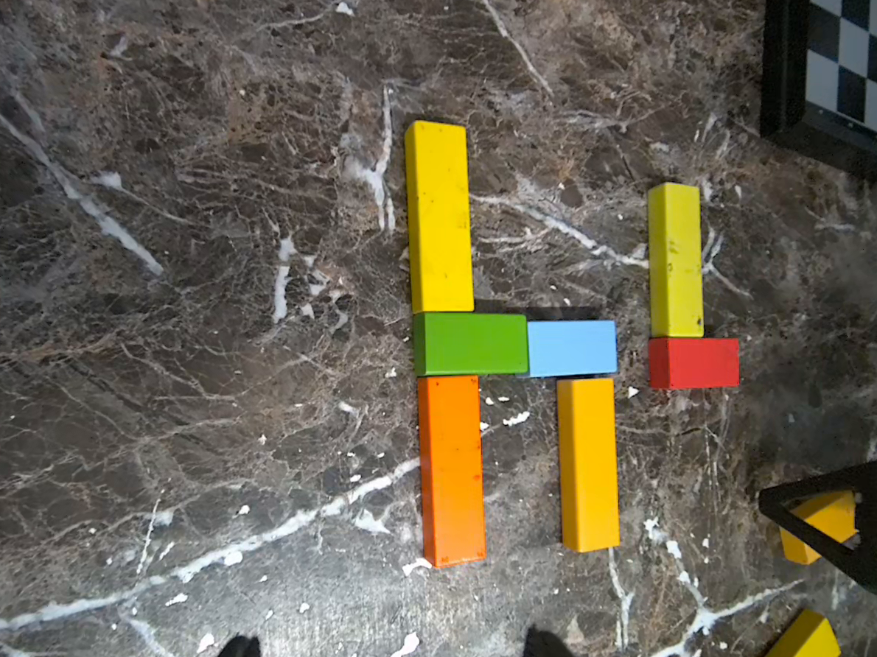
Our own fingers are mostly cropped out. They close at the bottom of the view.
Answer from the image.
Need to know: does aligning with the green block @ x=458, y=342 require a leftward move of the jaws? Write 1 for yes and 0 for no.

0

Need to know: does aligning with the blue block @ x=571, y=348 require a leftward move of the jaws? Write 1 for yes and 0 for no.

0

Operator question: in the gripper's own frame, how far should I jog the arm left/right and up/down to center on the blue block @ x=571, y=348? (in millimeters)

104 mm right, then 25 mm down.

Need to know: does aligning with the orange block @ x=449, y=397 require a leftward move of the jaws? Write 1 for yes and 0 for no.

0

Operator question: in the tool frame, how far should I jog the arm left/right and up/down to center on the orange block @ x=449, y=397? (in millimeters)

32 mm right, then 35 mm down.

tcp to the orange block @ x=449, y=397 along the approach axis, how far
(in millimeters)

157 mm.

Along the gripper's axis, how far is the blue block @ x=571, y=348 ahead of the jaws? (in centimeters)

19.1 cm.

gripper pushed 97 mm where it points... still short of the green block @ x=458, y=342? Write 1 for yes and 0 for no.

1

